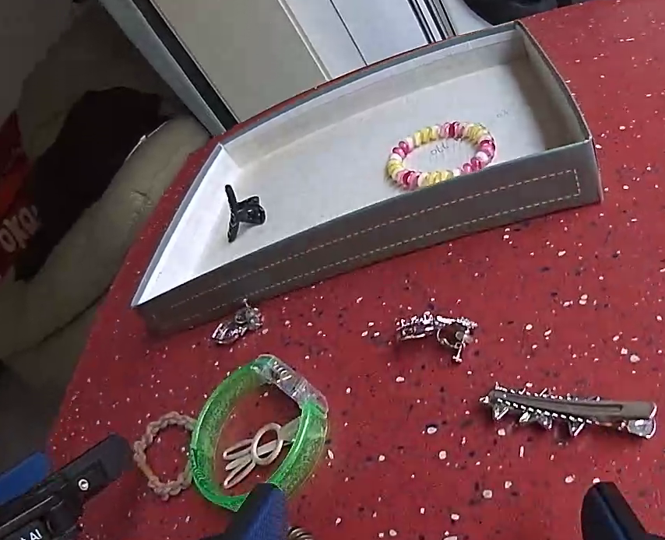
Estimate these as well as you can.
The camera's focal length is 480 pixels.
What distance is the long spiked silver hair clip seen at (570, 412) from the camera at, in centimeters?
13.9

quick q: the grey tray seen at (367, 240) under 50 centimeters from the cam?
Yep.

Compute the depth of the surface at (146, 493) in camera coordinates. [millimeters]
239

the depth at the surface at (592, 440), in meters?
0.135

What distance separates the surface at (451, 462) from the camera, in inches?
6.2

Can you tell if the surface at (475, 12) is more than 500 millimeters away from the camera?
Yep.

